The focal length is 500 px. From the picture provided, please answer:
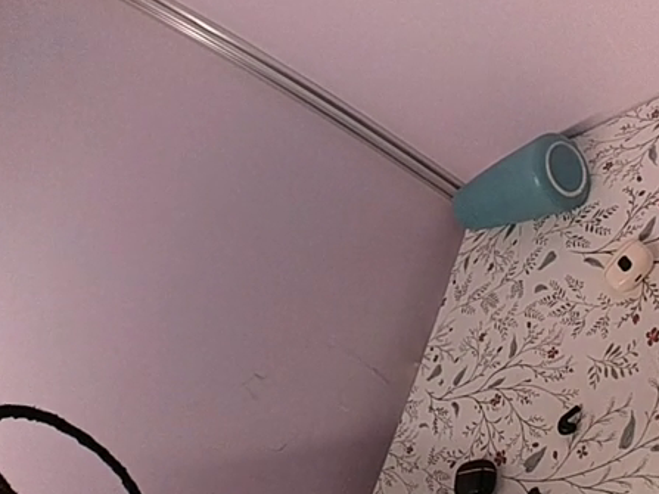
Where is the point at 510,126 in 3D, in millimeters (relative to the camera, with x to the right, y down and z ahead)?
(266, -183, 702)

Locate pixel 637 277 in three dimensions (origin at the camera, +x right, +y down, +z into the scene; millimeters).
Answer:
(294, 27, 418)

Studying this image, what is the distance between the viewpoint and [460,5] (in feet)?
1.820

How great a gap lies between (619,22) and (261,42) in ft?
1.765

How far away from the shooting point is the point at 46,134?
657 mm

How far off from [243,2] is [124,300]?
1.537 feet

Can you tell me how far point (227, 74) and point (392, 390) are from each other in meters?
0.578

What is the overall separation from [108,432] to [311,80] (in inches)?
24.52

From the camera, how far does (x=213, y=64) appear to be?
0.781 meters

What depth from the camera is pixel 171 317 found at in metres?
0.680

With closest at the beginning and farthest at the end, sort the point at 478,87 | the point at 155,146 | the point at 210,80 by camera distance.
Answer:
the point at 478,87 → the point at 155,146 → the point at 210,80

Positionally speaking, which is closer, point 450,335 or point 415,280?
point 450,335

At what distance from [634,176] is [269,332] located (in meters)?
0.535

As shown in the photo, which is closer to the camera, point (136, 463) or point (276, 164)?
point (136, 463)

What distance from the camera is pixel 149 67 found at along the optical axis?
2.422 ft

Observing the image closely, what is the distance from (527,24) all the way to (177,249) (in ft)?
1.813

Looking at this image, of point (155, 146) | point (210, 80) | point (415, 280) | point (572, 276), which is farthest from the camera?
point (415, 280)

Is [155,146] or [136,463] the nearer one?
[136,463]

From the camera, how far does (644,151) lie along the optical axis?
0.500 m

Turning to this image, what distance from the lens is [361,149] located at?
2.795 ft

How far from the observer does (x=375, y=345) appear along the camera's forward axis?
0.787 m

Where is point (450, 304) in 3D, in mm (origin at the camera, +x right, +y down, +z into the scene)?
(181, 86, 738)

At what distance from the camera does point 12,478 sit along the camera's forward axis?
545 mm
